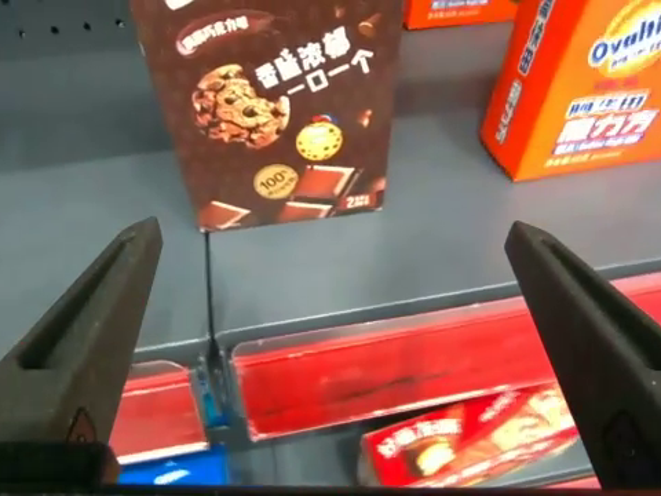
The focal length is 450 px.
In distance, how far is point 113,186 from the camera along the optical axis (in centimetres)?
24.2

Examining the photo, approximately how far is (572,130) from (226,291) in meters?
0.185

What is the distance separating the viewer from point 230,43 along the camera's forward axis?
0.157 metres

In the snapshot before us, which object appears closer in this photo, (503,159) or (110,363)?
(110,363)

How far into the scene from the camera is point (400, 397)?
0.201 meters

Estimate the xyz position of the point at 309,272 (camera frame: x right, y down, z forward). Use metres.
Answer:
(-0.010, 0.011, 0.209)

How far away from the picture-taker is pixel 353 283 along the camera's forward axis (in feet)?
0.672

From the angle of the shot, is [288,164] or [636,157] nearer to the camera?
[288,164]

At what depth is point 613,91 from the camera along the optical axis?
21.5cm

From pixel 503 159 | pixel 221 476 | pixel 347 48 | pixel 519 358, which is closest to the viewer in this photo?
pixel 347 48

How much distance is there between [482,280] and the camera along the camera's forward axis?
20.6 cm

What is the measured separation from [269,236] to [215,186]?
3.7 cm

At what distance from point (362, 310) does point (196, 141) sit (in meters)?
0.100

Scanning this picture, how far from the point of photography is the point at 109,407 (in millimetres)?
86

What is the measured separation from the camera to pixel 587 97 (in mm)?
215

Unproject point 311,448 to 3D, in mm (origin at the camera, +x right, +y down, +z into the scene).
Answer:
(-23, 246, 550)

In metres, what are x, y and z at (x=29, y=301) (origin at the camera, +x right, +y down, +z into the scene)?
(-0.137, 0.024, 0.196)

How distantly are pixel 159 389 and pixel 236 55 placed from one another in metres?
0.133

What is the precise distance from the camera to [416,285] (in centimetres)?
20.4

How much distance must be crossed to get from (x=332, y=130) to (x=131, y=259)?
0.380 ft

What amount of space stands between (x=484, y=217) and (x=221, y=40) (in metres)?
0.149

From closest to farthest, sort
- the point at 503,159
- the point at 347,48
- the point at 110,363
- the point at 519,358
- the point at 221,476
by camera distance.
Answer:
the point at 110,363, the point at 347,48, the point at 519,358, the point at 503,159, the point at 221,476

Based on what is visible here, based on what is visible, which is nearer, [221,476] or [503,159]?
[503,159]
